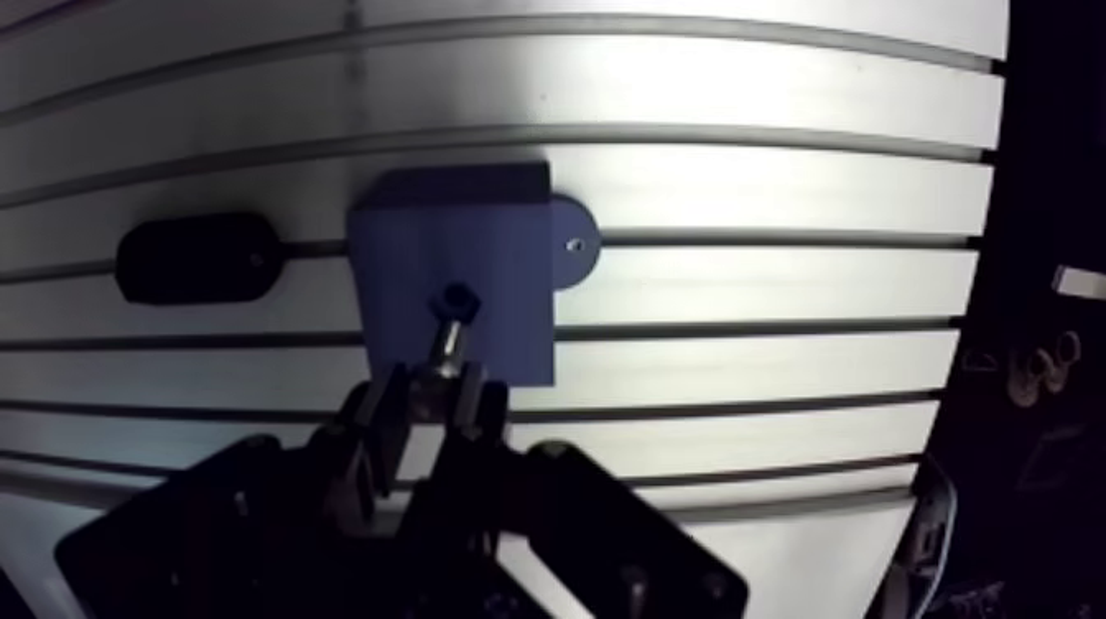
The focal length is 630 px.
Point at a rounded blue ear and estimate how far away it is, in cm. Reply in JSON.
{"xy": [578, 241], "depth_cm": 28.7}
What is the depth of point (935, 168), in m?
0.275
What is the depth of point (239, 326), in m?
0.317
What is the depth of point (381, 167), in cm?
28.0
